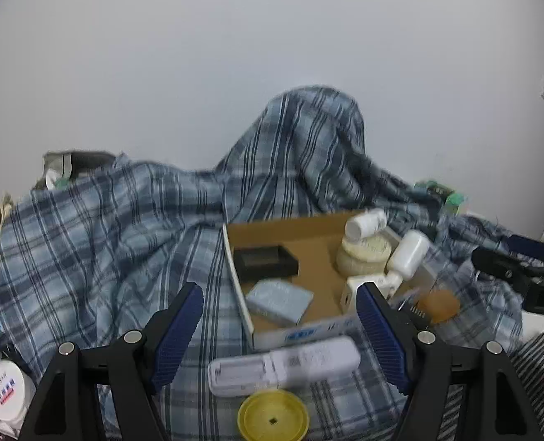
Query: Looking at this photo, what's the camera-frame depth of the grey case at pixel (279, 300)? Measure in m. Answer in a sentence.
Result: Relative to the camera, the grey case at pixel (279, 300) sits at a depth of 0.262 m.
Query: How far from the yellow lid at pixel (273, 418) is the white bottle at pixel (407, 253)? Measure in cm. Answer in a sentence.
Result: Measured in 3D, the distance from the white bottle at pixel (407, 253) to the yellow lid at pixel (273, 418) is 23.9 cm.
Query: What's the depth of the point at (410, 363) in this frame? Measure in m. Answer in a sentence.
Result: Measured from the camera, the point at (410, 363) is 0.060 m away.
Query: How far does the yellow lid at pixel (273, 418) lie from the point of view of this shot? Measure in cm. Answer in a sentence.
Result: The yellow lid at pixel (273, 418) sits 16.2 cm from the camera.
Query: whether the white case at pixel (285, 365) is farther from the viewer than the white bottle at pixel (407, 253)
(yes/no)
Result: No
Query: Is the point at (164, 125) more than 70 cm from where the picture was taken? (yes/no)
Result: No
